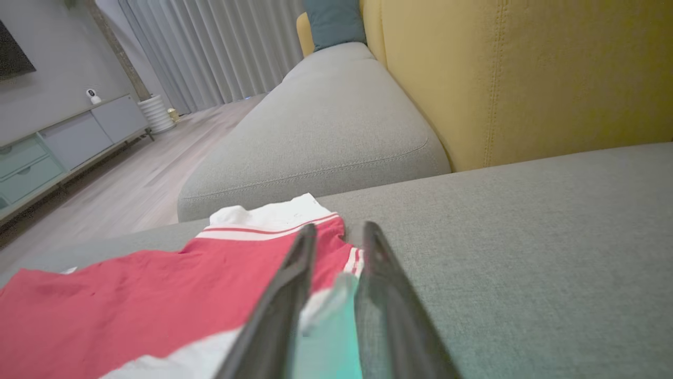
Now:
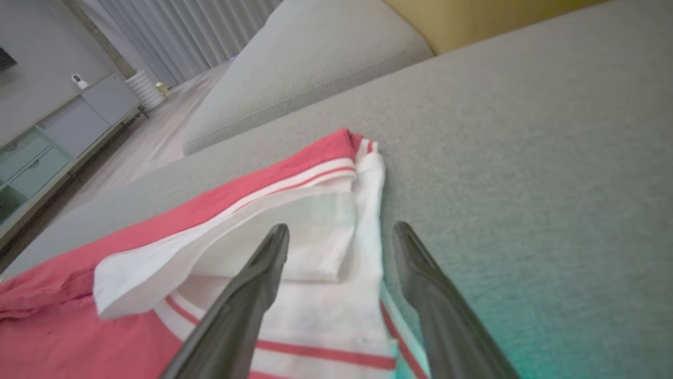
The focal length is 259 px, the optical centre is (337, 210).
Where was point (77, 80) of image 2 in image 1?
[91, 95]
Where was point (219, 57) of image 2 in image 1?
[234, 95]
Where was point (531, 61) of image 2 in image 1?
[567, 231]
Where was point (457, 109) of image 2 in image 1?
[490, 285]
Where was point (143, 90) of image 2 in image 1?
[154, 114]
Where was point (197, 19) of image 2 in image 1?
[220, 59]
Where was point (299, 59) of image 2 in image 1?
[313, 135]
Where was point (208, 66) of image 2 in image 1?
[222, 101]
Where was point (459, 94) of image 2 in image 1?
[490, 259]
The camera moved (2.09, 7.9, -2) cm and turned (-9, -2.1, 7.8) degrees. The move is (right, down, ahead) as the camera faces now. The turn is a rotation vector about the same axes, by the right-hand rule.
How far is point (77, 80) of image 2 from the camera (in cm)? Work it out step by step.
Same point in image 1: (91, 95)
Lens distortion: too large to triangulate
Depth ≈ 231.6 cm
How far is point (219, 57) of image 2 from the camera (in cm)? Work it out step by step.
Same point in image 1: (234, 95)
Lens distortion: small
With the camera's turn undone = (234, 95) rotated by (9, 2.1, -7.8) degrees = (218, 61)
Disparity in y = 61 − 57 = 4 px, too small to triangulate
Depth ≈ 322.0 cm
